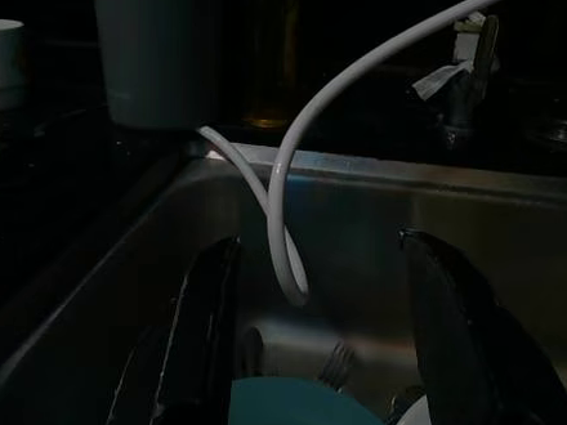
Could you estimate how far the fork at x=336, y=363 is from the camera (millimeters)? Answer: In this image, the depth of the fork at x=336, y=363 is roughly 567 millimeters.
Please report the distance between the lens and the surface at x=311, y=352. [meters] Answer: The surface at x=311, y=352 has a depth from the camera of 0.57 meters.
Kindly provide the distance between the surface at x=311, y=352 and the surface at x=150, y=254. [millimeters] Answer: Measured in 3D, the distance from the surface at x=311, y=352 to the surface at x=150, y=254 is 234 millimeters.
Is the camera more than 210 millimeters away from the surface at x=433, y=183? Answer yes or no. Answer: Yes
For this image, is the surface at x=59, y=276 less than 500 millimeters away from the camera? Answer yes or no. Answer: Yes
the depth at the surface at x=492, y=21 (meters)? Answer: The surface at x=492, y=21 lies at roughly 0.43 meters from the camera.
